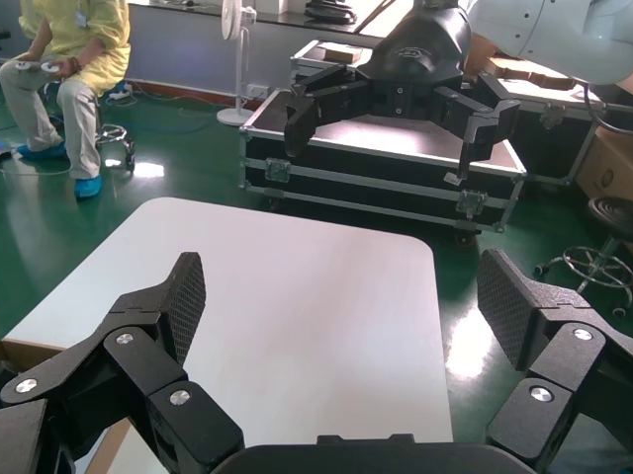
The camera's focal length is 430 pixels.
The spot at (256, 378) has a depth from the camera of 2 feet.
Along the camera's viewing axis, the spot at (102, 68) is 7 feet out.
The camera is separated from the spot at (161, 77) by 11 feet.
Between the spot at (204, 164) and the spot at (148, 22), the one closer to the camera is the spot at (204, 164).
Taking depth into account, the spot at (148, 22) and the spot at (256, 378) are 12 feet apart.
In camera coordinates, the spot at (442, 155) has a depth of 6 feet.
